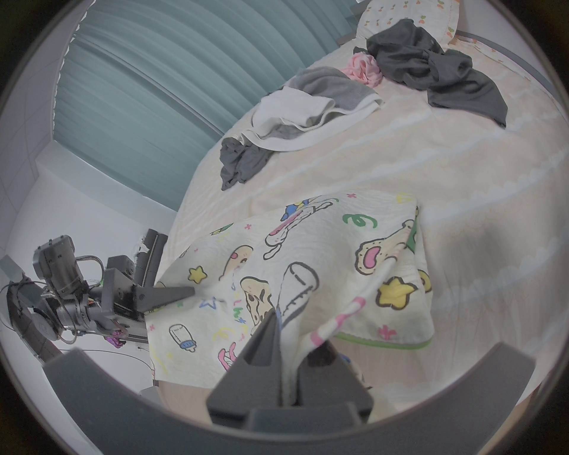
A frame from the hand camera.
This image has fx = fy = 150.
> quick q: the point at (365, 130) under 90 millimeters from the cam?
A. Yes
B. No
B
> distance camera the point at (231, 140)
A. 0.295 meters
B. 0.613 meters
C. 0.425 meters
C
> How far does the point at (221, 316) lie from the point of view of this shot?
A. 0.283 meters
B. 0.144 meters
B
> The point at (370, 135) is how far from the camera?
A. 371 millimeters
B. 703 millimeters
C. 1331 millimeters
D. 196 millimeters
D
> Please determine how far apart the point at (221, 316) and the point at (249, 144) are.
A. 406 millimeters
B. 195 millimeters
A
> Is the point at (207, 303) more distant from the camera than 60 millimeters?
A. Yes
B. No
A
